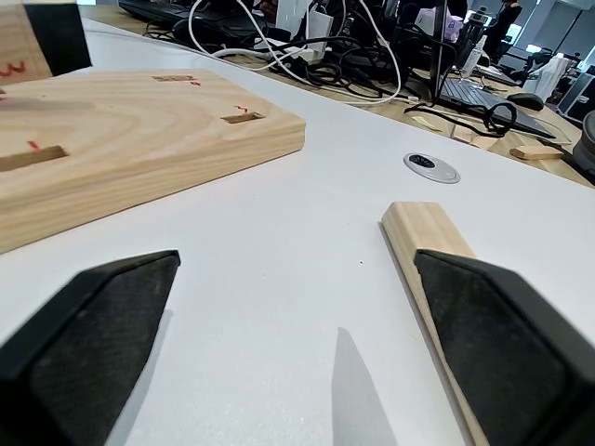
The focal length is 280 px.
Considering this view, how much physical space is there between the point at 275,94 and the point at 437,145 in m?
0.209

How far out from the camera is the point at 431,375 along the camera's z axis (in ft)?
0.408

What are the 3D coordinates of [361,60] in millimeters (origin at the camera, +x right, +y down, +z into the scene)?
(139, -384, 608)

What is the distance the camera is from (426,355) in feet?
0.431

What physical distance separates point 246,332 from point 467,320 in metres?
0.083

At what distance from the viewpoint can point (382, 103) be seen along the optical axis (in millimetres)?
476

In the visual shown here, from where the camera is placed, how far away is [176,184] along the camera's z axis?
0.565ft

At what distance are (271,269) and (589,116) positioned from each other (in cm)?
59.9

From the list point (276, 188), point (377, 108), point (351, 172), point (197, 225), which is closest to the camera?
point (197, 225)

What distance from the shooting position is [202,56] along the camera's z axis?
0.413 meters

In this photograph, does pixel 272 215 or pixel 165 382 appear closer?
pixel 165 382

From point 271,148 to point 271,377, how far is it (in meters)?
0.168

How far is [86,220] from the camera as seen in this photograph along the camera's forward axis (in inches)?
5.60

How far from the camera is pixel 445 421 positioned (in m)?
0.112

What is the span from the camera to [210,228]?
6.33 inches

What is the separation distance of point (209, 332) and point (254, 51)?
52.2cm

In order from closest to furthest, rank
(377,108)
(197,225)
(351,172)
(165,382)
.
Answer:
(165,382) < (197,225) < (351,172) < (377,108)

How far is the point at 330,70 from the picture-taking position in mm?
520

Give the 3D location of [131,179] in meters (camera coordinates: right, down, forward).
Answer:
(-0.088, -0.032, 0.151)

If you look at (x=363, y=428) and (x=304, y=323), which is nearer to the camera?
(x=363, y=428)

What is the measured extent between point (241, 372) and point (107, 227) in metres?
0.102

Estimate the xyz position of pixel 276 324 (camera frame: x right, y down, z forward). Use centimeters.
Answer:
(-0.9, 3.8, 12.6)
